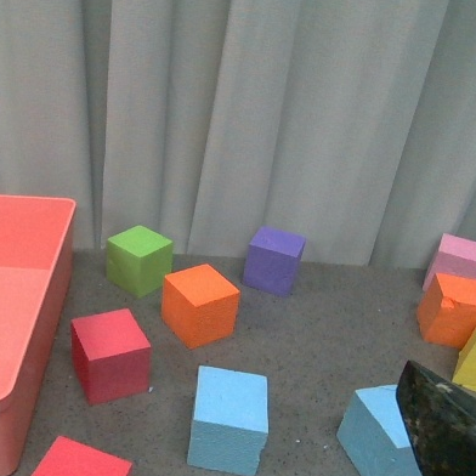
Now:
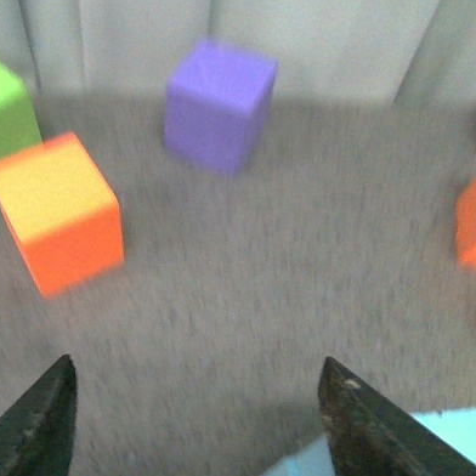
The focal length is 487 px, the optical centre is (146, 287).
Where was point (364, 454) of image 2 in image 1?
on the gripper
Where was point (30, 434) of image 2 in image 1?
on the gripper
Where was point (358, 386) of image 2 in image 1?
on the gripper
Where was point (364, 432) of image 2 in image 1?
on the gripper
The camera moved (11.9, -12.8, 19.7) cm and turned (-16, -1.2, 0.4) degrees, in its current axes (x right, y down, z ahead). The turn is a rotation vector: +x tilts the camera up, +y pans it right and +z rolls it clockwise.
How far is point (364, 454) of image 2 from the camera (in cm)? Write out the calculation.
In image 1: it moves with the camera, so can't triangulate
Estimated depth: about 8.0 cm
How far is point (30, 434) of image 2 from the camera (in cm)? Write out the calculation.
In image 1: it moves with the camera, so can't triangulate
Estimated depth: about 7.4 cm
